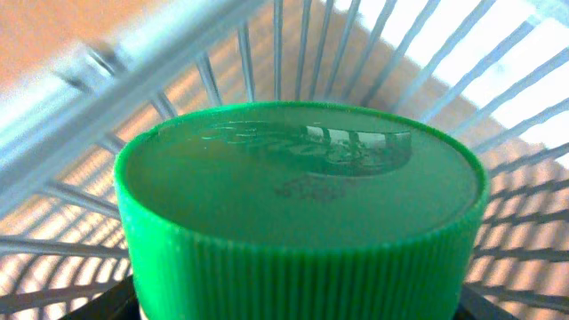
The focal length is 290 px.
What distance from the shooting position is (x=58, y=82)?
11.6cm

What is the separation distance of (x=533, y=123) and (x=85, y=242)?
0.388 metres

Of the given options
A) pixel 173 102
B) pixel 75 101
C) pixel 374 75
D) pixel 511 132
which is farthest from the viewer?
pixel 374 75

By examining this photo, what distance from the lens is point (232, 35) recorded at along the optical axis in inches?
7.09

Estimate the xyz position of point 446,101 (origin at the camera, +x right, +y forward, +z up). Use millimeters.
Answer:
(177, 318, 65)

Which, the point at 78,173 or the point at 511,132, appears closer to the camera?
the point at 78,173

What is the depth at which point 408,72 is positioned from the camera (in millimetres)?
324

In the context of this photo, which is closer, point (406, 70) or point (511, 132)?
point (511, 132)

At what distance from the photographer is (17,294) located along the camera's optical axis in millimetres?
167

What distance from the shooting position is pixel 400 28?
292 millimetres

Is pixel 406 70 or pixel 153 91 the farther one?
pixel 406 70

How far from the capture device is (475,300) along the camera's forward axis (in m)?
0.060

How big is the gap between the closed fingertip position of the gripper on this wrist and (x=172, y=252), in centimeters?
5.2

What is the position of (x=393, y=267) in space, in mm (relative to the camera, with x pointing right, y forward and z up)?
(18, 48, -18)

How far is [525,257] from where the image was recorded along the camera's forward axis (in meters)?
0.213

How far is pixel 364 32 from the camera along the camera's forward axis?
1.039 feet

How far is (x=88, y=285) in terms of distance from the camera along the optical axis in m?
0.225

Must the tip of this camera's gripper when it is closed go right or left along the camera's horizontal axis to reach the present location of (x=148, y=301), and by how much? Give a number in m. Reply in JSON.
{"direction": "left", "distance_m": 0.029}

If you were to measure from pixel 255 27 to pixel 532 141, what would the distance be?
270mm

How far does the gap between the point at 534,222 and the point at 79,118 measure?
1.036 ft

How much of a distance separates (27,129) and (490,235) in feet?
1.088

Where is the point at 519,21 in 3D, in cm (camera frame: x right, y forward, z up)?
(18.7, 22.9, 11.1)

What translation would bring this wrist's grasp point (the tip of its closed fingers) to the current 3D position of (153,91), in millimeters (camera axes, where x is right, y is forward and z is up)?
(-72, 62, 72)

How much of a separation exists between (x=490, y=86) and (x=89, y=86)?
324mm

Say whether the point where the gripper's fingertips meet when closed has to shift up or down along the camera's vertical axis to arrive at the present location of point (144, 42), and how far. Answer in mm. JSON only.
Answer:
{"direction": "up", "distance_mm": 88}

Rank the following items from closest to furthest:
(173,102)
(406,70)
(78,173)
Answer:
1. (78,173)
2. (173,102)
3. (406,70)

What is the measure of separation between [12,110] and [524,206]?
34.5 cm
